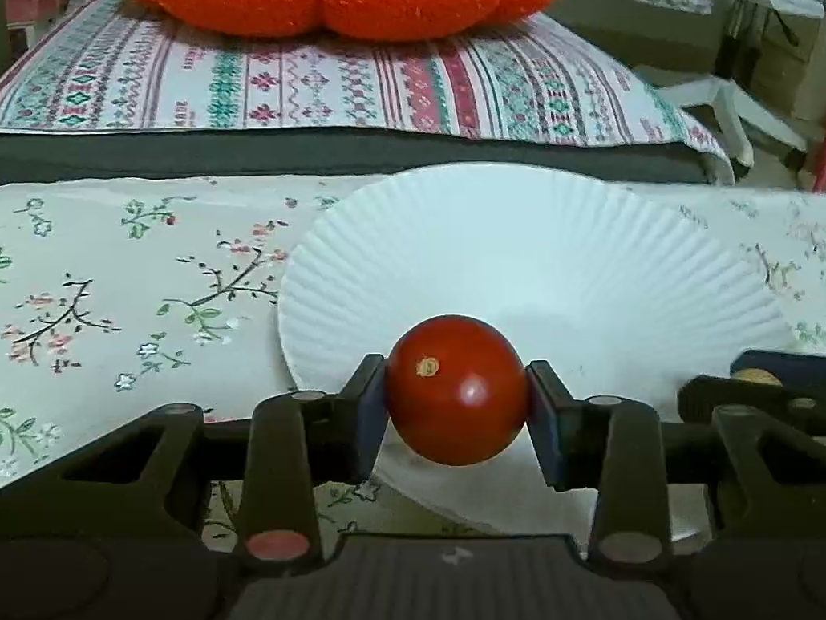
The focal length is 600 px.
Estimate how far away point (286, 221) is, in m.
0.30
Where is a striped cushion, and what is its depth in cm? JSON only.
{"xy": [312, 79], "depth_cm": 35.7}
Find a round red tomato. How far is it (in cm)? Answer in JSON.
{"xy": [455, 390], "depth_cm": 13.1}
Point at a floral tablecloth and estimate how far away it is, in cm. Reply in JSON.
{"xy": [32, 294], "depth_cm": 22.4}
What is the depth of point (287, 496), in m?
0.07
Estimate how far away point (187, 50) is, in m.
0.35
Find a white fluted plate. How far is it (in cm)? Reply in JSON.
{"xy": [553, 247], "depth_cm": 29.8}
